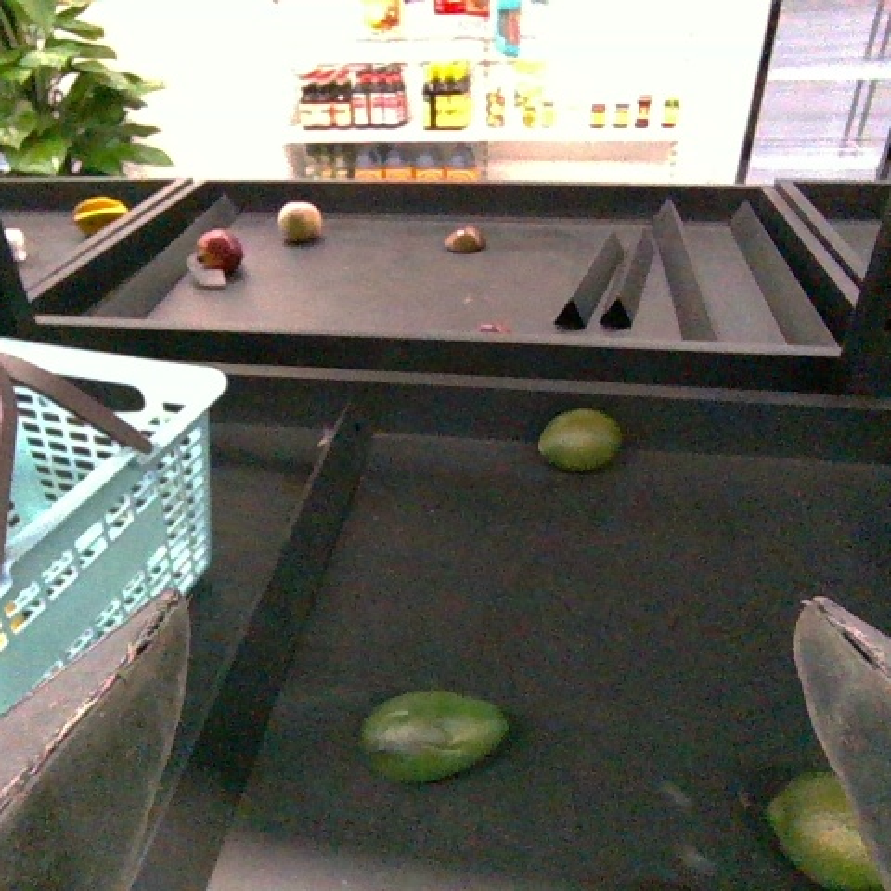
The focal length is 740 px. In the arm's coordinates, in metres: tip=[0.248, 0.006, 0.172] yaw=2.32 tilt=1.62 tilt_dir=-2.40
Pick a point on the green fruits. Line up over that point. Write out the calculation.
Green fruits: at (433, 737)
Where the gripper would land: below the image
Offset right in the image ≈ -0.016 m
Offset up in the image ≈ 0.277 m
Image right, in the arm's axes = (cos(yaw), sin(yaw)) = (cos(2.32), sin(2.32)) = (-0.681, 0.732)
Image up, in the arm's axes = (-sin(yaw), cos(yaw)) = (-0.732, -0.681)
Move = offset right * image right + offset up * image up = -0.016 * (-0.681, 0.732) + 0.277 * (-0.732, -0.681) = (-0.192, -0.200) m
New position = tip + move = (0.248, 0.006) + (-0.192, -0.200) = (0.056, -0.194) m
Distance to move = sqrt((-0.192)^2 + (-0.200)^2) = 0.277 m
Lined up to begin with (within 0.02 m)? 0.277 >= 0.02, so no
